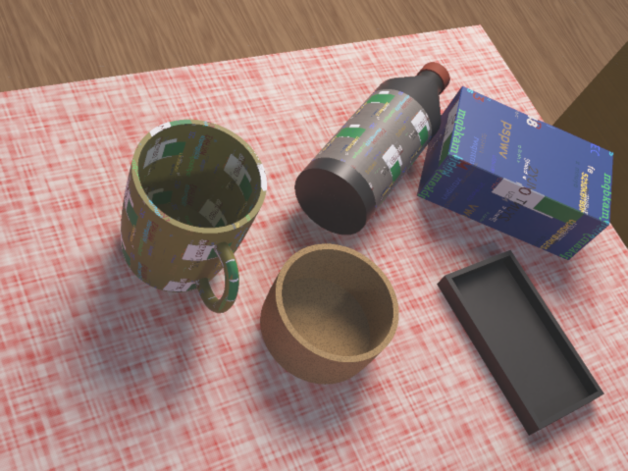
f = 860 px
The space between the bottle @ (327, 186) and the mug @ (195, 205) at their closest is 6.4 cm.
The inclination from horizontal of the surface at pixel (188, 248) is 89 deg.
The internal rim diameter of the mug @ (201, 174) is 8.6 cm.
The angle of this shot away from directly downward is 37 deg.
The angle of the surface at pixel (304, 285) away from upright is 90 deg.
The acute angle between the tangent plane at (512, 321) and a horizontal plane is 0 deg.
